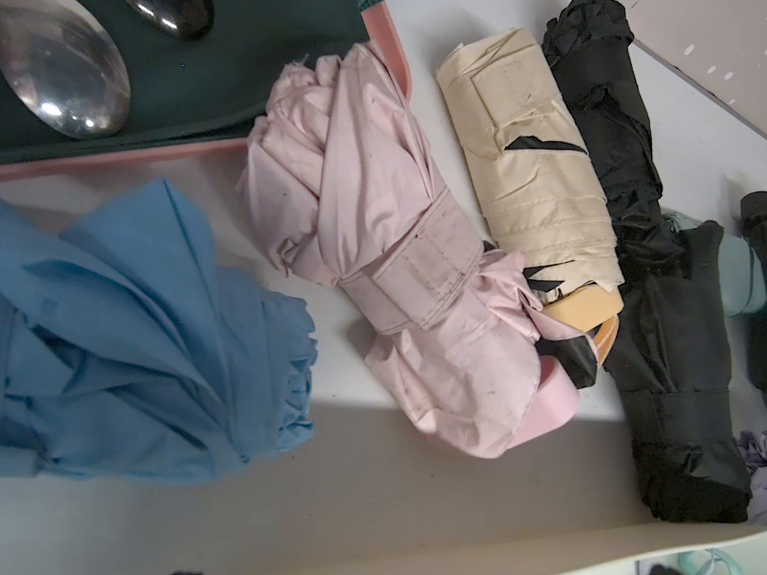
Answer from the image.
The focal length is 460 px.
Q1. If this picture were rotated 180 degrees, would the pale pink folded umbrella at (388, 262) end up to the right or left of the crumpled blue fabric umbrella at (62, 340)?
A1. Left

Q2. Someone facing the camera is told to glance toward the long black folded umbrella at (664, 325). With 12 o'clock straight ahead, should they glance nearer 9 o'clock or 3 o'clock?
A2. 9 o'clock

Q3. Does the pale pink folded umbrella at (388, 262) fail to be farther from the lens than the long black folded umbrella at (664, 325)?
A3. Yes

Q4. If this photo were rotated 90 degrees counterclockwise, would the beige folded umbrella at (531, 162) be above or below the long black folded umbrella at (664, 325)?
A4. Below

Q5. Which way, leftward or rightward in the camera's view, must the beige folded umbrella at (531, 162) be slid to knock into the crumpled blue fabric umbrella at (62, 340)?
A5. Leftward

Q6. In image coordinates where y increases downward, which object has the bigger y value: the beige folded umbrella at (531, 162) or the crumpled blue fabric umbrella at (62, 340)?
A6. The crumpled blue fabric umbrella

